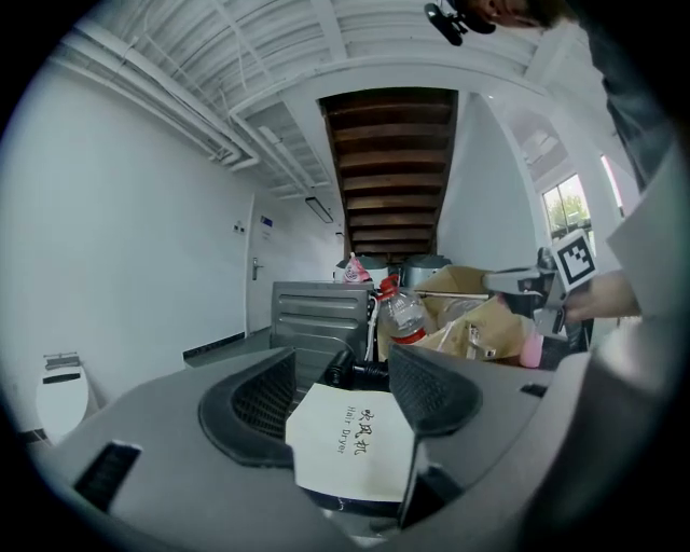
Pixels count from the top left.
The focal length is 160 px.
Q1. Report the depth value at the point at (274, 265). (in metres) Roughly is fine.
A1. 2.7

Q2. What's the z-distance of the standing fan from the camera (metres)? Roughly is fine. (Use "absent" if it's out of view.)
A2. absent

